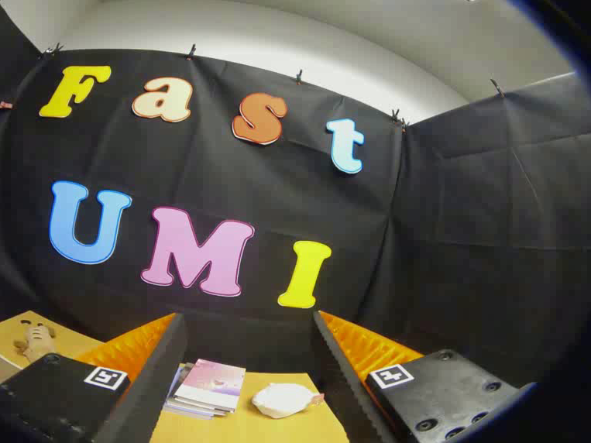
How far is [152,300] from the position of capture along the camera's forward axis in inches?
30.34

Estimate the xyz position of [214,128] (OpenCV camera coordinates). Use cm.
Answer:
(-29.0, -39.3, 84.2)

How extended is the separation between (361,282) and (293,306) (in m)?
0.30

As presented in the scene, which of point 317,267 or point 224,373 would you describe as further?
point 317,267

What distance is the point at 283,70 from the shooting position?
105.0 centimetres

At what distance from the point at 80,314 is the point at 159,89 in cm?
112.3

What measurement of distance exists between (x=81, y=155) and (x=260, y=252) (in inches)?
32.48

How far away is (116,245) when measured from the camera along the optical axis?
73.6cm

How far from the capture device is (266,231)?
2.908 ft

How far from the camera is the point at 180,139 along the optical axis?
2.664ft

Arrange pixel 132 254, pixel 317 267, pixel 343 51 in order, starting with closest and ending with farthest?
pixel 132 254, pixel 317 267, pixel 343 51

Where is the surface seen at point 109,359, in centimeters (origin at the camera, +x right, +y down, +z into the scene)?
(-7.5, 7.0, 7.0)

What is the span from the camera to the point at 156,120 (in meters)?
0.78

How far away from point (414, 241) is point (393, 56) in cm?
160.8

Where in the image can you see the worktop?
[254,435]

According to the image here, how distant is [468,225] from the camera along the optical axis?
2.402 ft

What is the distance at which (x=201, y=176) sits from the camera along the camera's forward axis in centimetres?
83.1

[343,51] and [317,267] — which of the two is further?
[343,51]
